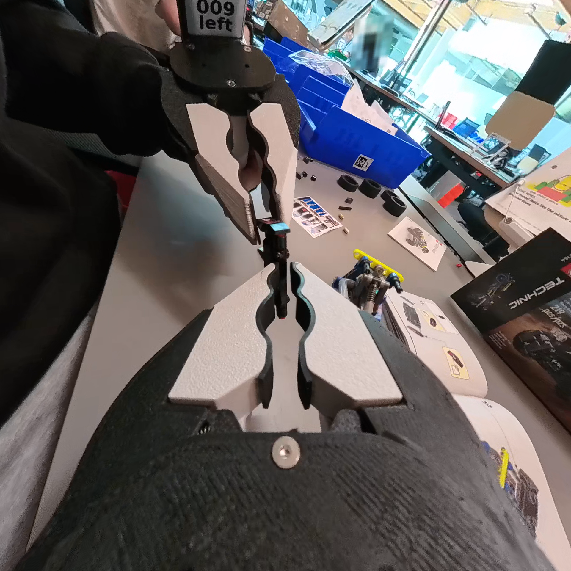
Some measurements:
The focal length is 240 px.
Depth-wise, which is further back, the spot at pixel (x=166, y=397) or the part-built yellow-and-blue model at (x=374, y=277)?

the part-built yellow-and-blue model at (x=374, y=277)

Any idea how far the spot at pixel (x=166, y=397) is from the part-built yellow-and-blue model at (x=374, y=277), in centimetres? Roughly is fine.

19 centimetres

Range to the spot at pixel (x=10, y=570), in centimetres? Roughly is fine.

12 centimetres

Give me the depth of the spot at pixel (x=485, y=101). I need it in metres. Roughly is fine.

4.47 metres

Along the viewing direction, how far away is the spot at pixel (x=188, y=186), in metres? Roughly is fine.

0.29 metres

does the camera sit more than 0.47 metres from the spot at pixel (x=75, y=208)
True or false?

false

